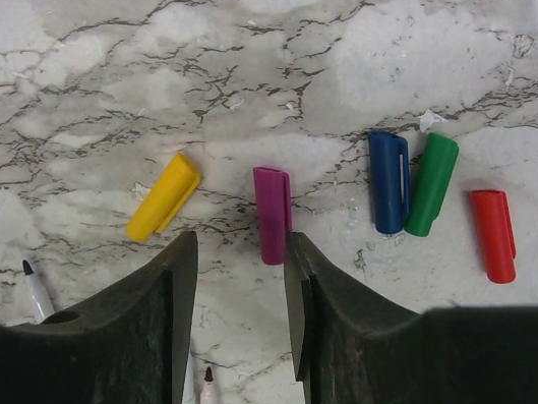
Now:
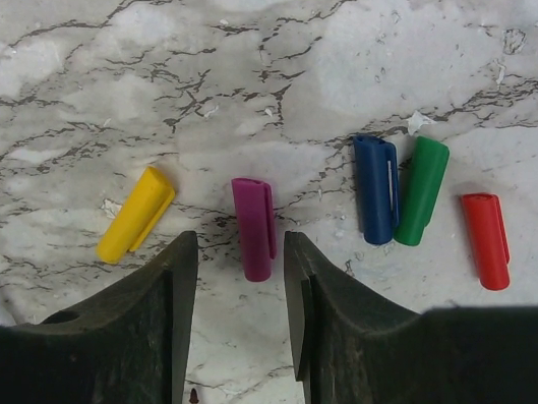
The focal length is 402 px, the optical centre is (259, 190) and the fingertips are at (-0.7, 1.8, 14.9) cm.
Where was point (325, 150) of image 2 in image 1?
[342, 143]
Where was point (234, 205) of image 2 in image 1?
[255, 192]
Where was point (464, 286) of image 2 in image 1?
[471, 279]
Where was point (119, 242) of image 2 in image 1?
[146, 223]
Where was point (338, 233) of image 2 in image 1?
[351, 223]
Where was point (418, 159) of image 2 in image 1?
[428, 155]
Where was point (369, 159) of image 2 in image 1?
[382, 153]
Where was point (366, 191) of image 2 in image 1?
[379, 184]
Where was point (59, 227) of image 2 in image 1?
[92, 207]
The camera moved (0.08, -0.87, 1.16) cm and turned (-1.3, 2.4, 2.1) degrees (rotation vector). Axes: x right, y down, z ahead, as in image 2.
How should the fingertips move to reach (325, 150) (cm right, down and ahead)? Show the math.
Same point in image 1: (342, 143)
Lens distortion: small
Without the rotation = (342, 143) rotated by (1.3, -2.4, -2.1) degrees = (323, 131)
Shift in y = 131 - 150 = -19 px
Pixels from centre = 131 - 190 = -59 px
Depth = (focal length · move down - pixels from centre · move ahead) / shift = (402 · (-0.87) - (-59) · 1.16) / (-19) = (-349.74 - (-68.44)) / (-19) = -281.3 / (-19) = 14.8 cm
Right of the camera = (x - centre x) · depth / focal length = (325 - 259) · 14.8 / 402 = 2.4 cm
Down from the camera = (y - centre y) · depth / focal length = (150 - 190) · 14.8 / 402 = -1.5 cm
From the fingertips = (right, down, depth) - fingertips = (2.4, -1.5, 14.8) - (-0.7, 1.8, 14.9) = (3.1, -3.3, -0.1) cm
Would closing now pinch that exact spot? no
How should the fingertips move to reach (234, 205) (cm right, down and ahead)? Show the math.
Same point in image 1: (255, 192)
Lens distortion: small
Without the rotation = (255, 192) rotated by (1.3, -2.4, -2.1) degrees = (238, 183)
Shift in y = 183 - 205 = -22 px
Pixels from centre = 183 - 190 = -7 px
Depth = (focal length · move down - pixels from centre · move ahead) / shift = (402 · (-0.87) - (-7) · 1.16) / (-22) = (-349.74 - (-8.12)) / (-22) = -341.62 / (-22) = 15.5 cm
Right of the camera = (x - centre x) · depth / focal length = (234 - 259) · 15.5 / 402 = -1.0 cm
Down from the camera = (y - centre y) · depth / focal length = (205 - 190) · 15.5 / 402 = 0.6 cm
From the fingertips = (right, down, depth) - fingertips = (-1.0, 0.6, 15.5) - (-0.7, 1.8, 14.9) = (-0.3, -1.2, 0.6) cm
Would closing now pinch that exact spot? maybe
